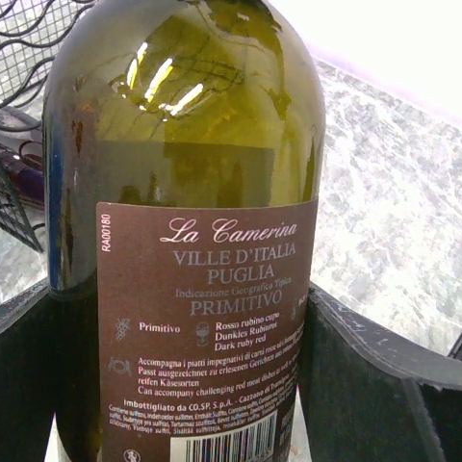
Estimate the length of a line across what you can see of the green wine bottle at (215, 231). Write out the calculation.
Actual size ≈ 6.3 cm
Edges: (48, 231), (313, 231)
Apparent size = 313 - 48 = 265 px
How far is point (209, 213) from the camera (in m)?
0.082
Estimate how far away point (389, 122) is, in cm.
50.2
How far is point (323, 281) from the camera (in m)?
0.350
